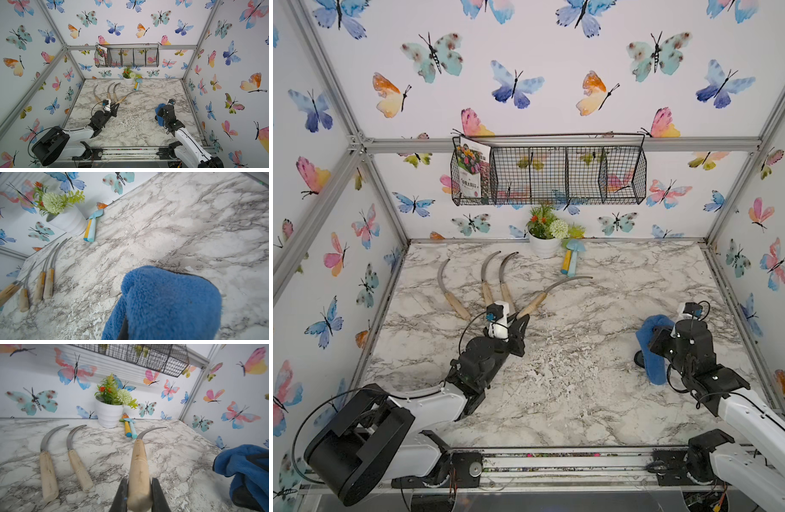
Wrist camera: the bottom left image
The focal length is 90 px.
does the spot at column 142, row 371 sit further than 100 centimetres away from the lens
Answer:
Nope.
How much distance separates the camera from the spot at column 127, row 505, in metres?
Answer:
About 0.070 metres.
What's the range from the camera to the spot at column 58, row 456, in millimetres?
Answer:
About 268 millimetres.
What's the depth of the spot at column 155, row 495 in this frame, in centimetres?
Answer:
About 7.3 centimetres.
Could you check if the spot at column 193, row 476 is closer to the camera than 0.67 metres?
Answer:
Yep.
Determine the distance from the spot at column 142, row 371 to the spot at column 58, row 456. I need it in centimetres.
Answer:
About 49.9 centimetres.
